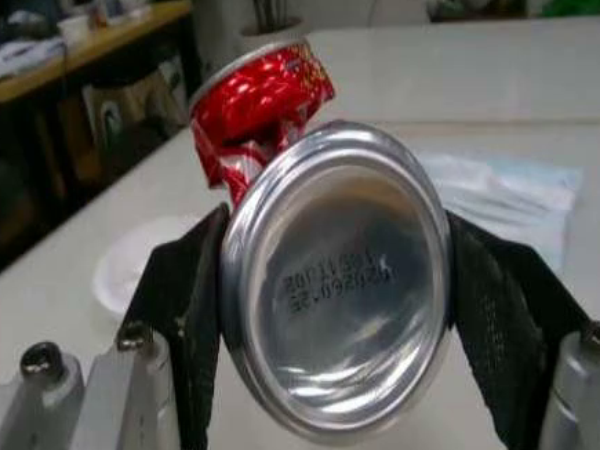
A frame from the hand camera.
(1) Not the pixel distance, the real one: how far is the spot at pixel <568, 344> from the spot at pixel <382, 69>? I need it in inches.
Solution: 22.3
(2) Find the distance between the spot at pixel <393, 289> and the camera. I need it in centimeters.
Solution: 11.7
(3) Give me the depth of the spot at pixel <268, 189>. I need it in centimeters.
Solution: 10.9
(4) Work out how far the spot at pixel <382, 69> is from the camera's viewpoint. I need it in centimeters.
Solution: 61.5
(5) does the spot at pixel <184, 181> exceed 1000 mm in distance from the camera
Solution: no
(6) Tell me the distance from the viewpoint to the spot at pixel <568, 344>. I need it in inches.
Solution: 3.1
